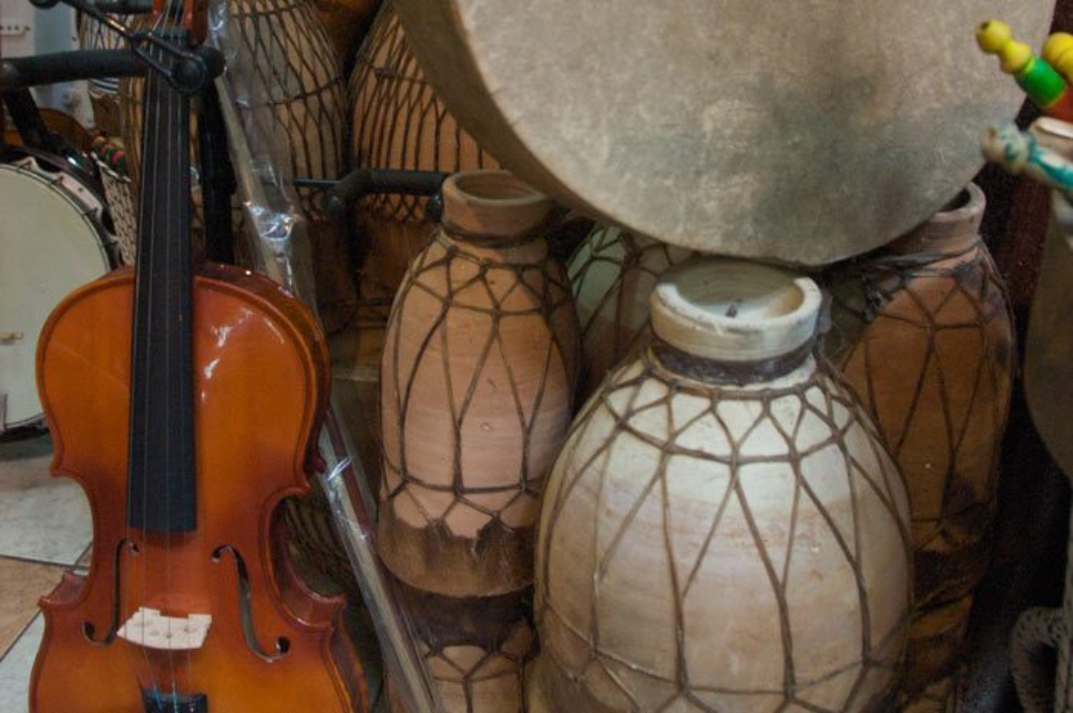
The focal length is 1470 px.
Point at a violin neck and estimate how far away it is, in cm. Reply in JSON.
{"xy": [164, 322], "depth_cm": 70.5}
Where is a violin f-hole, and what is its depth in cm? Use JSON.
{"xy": [249, 607], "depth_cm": 75.0}
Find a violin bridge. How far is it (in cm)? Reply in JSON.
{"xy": [166, 630], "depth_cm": 73.1}
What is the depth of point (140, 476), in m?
0.717
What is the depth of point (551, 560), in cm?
63.1
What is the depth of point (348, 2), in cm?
96.5
